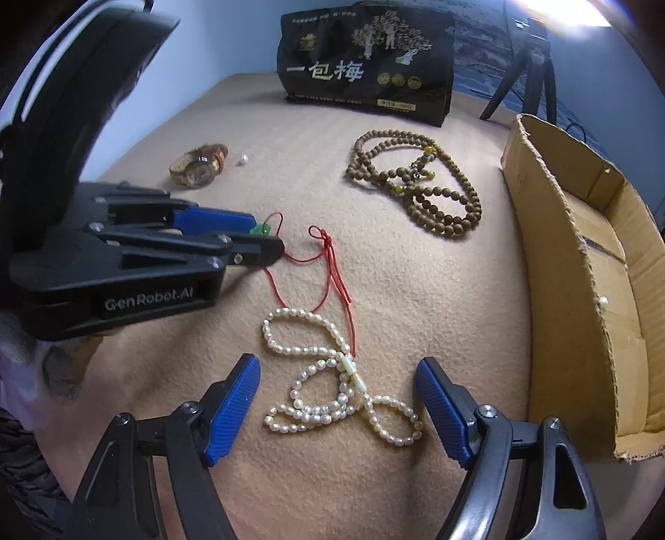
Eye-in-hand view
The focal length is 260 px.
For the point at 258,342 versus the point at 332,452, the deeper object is the point at 258,342.
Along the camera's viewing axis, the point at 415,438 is 0.098 m out.
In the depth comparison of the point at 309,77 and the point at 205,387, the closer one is the point at 205,387.
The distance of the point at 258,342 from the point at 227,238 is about 0.055 m.
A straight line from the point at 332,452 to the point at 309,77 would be 0.396 m long.
